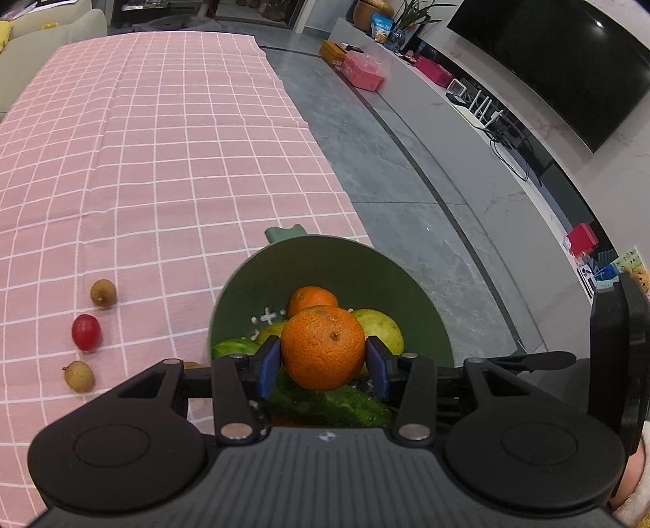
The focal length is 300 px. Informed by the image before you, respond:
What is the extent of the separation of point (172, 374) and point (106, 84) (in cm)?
59.4

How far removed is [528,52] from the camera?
0.988 metres

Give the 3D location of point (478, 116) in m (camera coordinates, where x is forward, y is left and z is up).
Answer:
(1.410, -0.863, 0.887)

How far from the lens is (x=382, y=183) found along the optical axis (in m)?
1.205

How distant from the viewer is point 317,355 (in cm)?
13.1

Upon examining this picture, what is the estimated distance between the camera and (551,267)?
1.060 metres

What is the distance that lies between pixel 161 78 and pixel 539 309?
5.139ft

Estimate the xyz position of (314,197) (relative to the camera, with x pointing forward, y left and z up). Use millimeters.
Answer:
(392, 18, 99)

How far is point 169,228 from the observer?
28.6 cm

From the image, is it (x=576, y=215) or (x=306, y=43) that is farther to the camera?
(x=306, y=43)

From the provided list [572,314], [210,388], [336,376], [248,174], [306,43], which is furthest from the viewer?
[306,43]

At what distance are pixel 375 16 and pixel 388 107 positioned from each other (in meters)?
0.873

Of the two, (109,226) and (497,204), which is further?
(497,204)

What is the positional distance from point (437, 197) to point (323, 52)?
1.588 m

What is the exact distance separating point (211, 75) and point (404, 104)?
1516 millimetres

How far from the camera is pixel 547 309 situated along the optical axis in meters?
1.095

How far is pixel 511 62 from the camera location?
1.103m

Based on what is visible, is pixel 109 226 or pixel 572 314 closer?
pixel 109 226

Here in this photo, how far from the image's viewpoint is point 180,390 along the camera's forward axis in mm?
80

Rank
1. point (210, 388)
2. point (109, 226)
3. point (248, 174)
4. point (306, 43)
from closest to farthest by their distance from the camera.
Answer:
1. point (210, 388)
2. point (109, 226)
3. point (248, 174)
4. point (306, 43)

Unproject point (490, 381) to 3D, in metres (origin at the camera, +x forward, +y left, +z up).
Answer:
(0.083, -0.053, -0.036)

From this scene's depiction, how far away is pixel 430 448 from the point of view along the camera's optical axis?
0.056 meters

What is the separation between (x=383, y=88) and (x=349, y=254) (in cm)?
198.3
